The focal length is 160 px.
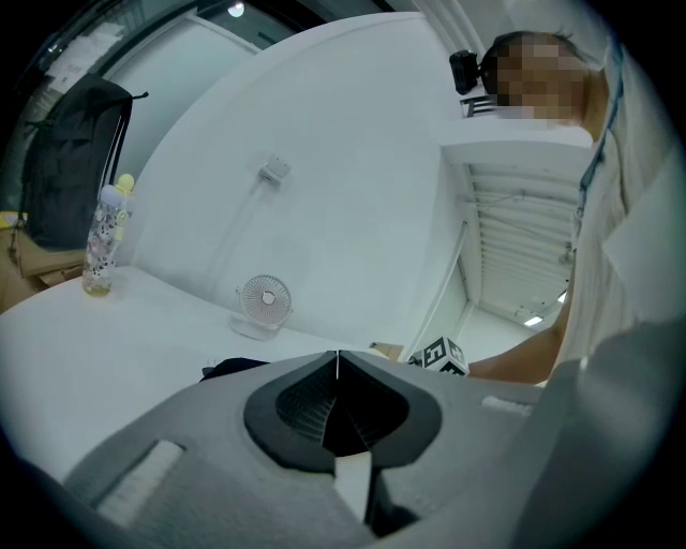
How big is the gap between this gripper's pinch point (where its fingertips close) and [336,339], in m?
0.841

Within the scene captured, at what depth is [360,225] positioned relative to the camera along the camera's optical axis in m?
0.778

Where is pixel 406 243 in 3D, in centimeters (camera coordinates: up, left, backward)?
(19.8, -46.1, -105.8)

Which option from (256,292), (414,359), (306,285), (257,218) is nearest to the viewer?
(414,359)

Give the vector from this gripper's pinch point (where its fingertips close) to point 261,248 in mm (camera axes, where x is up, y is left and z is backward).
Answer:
(141, 290, -435)

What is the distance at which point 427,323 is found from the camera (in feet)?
5.465

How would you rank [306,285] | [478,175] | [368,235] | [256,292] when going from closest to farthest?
[256,292]
[306,285]
[368,235]
[478,175]

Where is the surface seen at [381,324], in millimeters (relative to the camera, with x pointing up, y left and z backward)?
(-375, -299, -1121)

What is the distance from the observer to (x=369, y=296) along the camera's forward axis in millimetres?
955

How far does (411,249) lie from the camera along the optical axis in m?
1.110

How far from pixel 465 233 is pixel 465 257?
34.74 inches

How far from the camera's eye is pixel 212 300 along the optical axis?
0.479 meters

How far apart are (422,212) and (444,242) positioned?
24.31 inches

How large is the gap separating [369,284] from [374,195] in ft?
1.609

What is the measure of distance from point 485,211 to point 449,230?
0.884 meters

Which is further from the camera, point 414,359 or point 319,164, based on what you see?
point 319,164

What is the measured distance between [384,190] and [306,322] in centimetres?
79.3

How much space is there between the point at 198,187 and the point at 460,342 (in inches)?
222.88

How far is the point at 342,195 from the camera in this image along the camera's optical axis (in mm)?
676

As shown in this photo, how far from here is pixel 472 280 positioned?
10.400 ft

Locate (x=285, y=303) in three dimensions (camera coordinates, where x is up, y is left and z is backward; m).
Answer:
(-0.091, 0.157, -0.452)

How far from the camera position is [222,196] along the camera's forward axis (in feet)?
1.397

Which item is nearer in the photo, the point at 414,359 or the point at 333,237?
the point at 414,359

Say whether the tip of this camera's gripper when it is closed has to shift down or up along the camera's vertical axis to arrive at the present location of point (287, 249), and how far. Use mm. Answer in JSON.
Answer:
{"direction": "up", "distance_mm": 143}

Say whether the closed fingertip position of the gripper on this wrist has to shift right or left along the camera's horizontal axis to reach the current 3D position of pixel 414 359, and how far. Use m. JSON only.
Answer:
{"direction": "right", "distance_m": 0.153}

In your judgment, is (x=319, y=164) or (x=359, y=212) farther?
(x=359, y=212)

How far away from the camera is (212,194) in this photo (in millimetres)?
406
